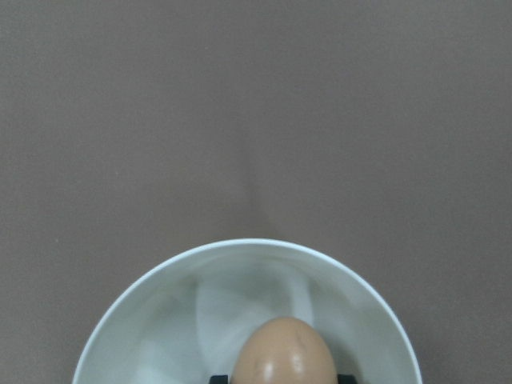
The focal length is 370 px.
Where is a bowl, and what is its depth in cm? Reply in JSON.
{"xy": [178, 327], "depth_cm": 16.4}
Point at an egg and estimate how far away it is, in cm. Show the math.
Location: (285, 352)
Edges: (241, 350), (329, 350)
Size in pixels = 329 - 241 = 88 px
Actual size ≈ 3.5 cm
Depth = focal length · actual size / size in pixels = 370 · 3.5 / 88 = 14.7 cm
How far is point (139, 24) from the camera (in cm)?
17.6
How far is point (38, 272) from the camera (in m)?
0.170
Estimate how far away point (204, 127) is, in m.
0.175
